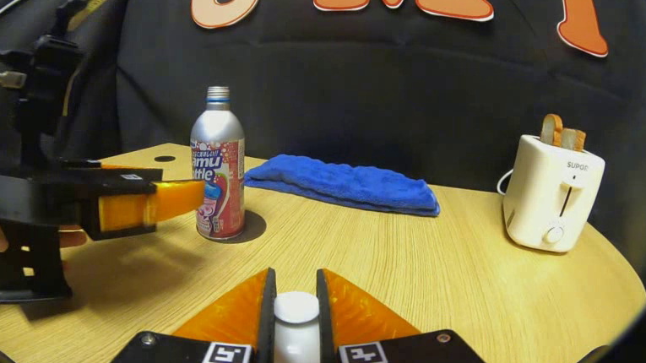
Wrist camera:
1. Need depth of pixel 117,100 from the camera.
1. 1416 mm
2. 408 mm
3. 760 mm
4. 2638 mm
3
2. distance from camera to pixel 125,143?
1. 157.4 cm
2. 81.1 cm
2
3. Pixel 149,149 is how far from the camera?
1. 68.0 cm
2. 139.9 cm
1
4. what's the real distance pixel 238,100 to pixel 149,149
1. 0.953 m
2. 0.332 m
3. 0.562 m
2
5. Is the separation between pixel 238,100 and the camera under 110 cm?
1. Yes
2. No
1
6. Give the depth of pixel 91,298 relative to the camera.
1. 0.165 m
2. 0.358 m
1
